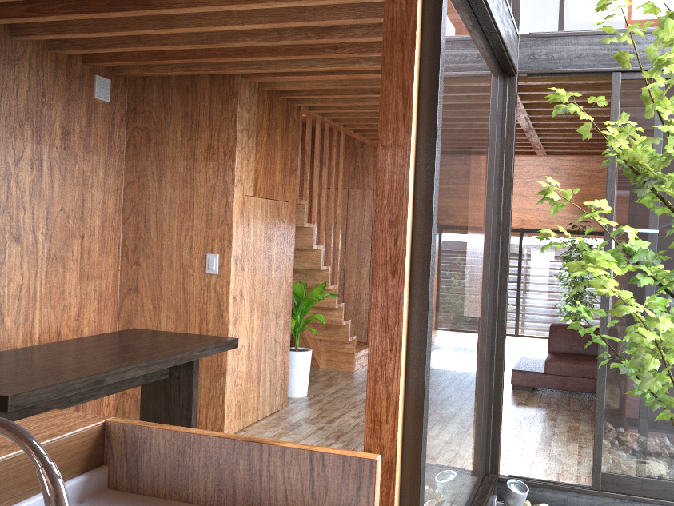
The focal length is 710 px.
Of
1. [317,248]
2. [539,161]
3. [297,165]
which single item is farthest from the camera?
[539,161]

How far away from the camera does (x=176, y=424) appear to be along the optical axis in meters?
4.02

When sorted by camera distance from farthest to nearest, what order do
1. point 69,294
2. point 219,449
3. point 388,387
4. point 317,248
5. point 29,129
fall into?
point 317,248 → point 69,294 → point 29,129 → point 388,387 → point 219,449

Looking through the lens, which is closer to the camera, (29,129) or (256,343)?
(29,129)

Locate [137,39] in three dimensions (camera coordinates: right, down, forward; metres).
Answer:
(-1.08, -1.16, 3.89)

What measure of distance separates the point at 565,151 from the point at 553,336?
80.7 inches

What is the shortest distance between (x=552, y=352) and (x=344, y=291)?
2.32m

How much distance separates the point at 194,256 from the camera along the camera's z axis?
4.61 m

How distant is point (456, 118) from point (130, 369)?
5.76 feet

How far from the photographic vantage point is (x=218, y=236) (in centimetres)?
455

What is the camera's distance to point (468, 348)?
10.5 ft

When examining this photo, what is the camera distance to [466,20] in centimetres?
276

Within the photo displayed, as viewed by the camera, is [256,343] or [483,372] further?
[256,343]

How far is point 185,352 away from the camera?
3.55 metres

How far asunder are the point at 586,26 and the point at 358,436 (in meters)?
2.89

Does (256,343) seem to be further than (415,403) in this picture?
Yes

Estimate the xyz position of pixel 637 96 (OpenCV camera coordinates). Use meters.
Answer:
(1.61, -0.84, 3.73)

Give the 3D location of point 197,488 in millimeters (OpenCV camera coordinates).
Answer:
(-261, 440, 1345)

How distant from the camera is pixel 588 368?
6.15 metres

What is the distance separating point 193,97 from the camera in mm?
4603

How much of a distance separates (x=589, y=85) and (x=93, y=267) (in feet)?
10.9

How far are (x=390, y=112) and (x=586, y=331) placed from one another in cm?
159

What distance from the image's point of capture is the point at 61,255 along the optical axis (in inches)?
169
